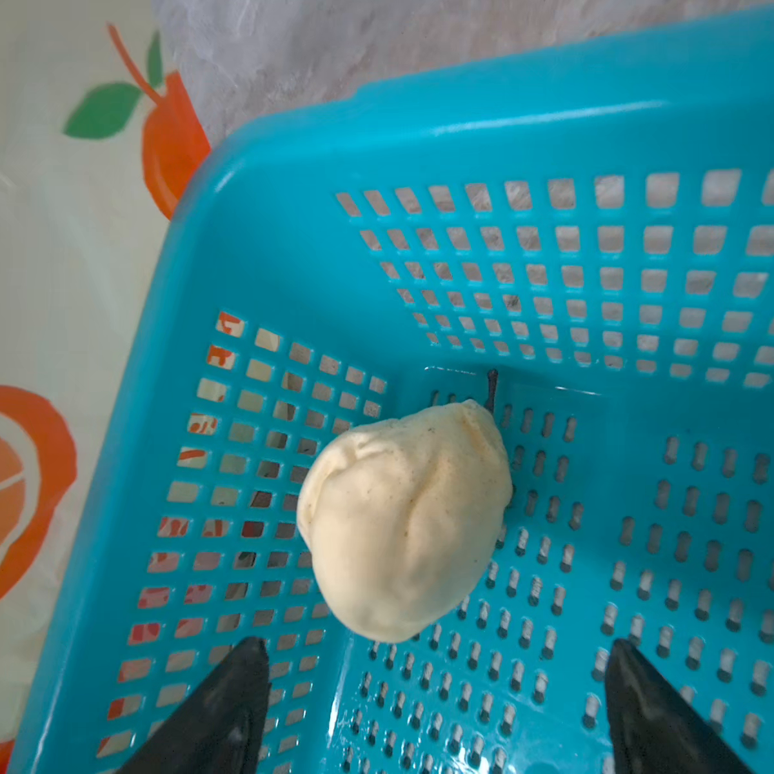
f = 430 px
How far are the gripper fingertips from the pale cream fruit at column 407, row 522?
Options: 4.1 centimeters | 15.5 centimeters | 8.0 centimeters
4.1 centimeters

